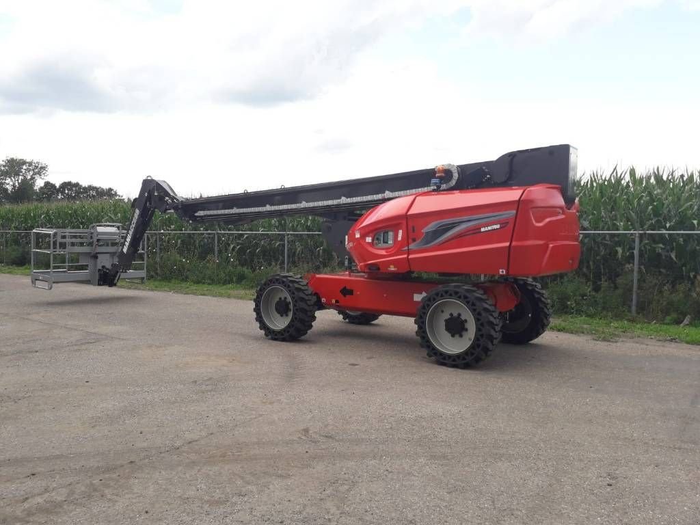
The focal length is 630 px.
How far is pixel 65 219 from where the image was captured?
2608cm

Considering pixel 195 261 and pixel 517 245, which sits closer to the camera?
pixel 517 245

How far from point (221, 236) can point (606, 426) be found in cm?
1550

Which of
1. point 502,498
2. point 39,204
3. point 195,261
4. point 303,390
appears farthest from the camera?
point 39,204

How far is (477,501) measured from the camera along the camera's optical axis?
409cm

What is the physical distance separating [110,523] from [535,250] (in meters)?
5.40

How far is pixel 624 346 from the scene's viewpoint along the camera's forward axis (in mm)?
9445

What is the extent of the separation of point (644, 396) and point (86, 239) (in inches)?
505

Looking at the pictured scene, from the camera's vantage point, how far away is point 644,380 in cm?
734

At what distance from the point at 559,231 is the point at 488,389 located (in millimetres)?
2264

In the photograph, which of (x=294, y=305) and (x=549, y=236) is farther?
(x=294, y=305)

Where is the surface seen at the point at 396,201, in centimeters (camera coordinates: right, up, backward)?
(64, 85, -872)

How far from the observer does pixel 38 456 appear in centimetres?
487

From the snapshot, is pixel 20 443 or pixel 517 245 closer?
pixel 20 443

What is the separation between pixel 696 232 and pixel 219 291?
1095 centimetres

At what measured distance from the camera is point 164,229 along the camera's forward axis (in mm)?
21594

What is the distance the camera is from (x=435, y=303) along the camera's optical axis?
786 cm

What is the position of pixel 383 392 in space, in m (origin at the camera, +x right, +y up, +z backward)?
(0.35, -1.37, -6.66)

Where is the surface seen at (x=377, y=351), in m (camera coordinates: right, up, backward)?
(0.38, -1.26, -8.92)

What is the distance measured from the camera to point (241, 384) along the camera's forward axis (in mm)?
6961

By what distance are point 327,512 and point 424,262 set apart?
4.64 m

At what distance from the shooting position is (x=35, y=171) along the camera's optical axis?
67.3 metres

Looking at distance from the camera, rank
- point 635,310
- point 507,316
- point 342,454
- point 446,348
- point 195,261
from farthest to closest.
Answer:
point 195,261, point 635,310, point 507,316, point 446,348, point 342,454
